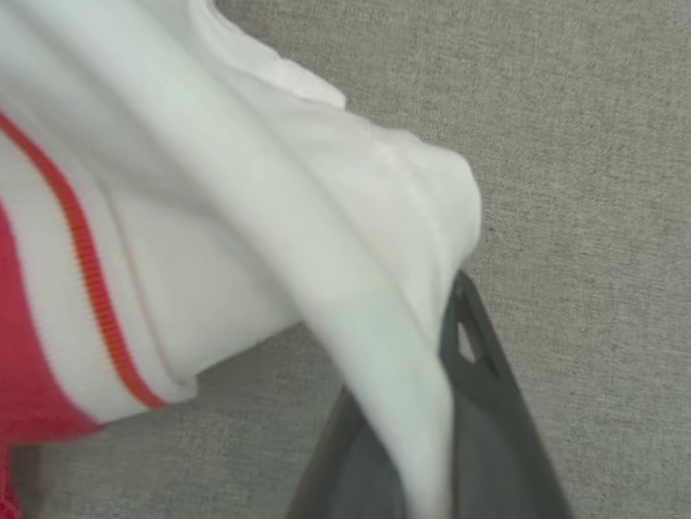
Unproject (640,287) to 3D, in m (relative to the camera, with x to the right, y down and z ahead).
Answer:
(0.093, 0.009, 0.178)

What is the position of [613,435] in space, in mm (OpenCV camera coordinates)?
(80, 53, 172)

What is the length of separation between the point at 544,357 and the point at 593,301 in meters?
0.024

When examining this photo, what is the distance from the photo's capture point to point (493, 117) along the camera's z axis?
0.183 m

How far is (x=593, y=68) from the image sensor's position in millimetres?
188

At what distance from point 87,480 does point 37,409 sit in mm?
78

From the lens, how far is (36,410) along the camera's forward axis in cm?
10.2

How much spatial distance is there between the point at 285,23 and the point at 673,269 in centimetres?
14.6

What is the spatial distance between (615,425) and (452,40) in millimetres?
131

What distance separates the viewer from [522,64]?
187 mm

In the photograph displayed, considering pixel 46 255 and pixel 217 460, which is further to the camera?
pixel 217 460

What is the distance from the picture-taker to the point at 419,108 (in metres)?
0.183

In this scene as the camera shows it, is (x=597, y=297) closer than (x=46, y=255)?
No

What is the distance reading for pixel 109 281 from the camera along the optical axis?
0.097 m

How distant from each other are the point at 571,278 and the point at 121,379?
13.1 cm

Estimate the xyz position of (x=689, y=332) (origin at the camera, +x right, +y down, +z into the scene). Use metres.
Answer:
(0.108, 0.023, 0.177)

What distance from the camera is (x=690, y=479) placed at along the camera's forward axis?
172 millimetres

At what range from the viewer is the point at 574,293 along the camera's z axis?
0.176 m

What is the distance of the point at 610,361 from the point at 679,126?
3.27 inches

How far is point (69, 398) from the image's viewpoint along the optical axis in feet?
0.330
